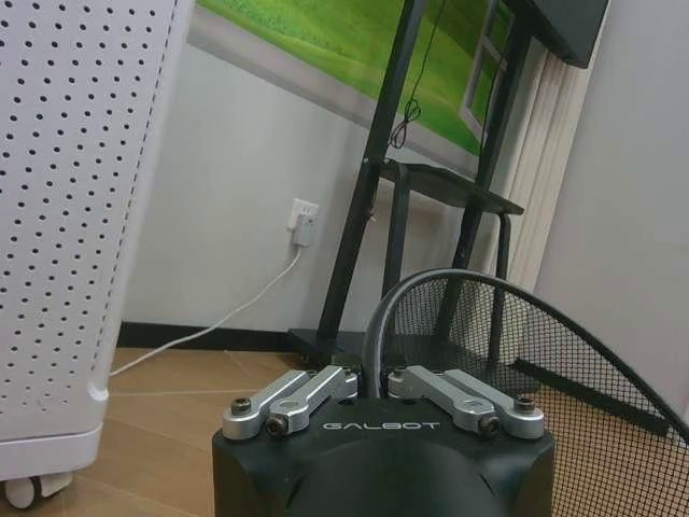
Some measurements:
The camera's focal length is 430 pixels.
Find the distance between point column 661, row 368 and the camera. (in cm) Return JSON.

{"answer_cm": 141}

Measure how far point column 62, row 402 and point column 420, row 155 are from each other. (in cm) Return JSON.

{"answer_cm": 120}

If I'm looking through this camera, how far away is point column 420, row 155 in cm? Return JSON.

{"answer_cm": 139}

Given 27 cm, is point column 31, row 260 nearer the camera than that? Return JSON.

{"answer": false}

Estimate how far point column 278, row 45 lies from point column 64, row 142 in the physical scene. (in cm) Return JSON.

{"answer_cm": 76}

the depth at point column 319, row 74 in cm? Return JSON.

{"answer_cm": 111}

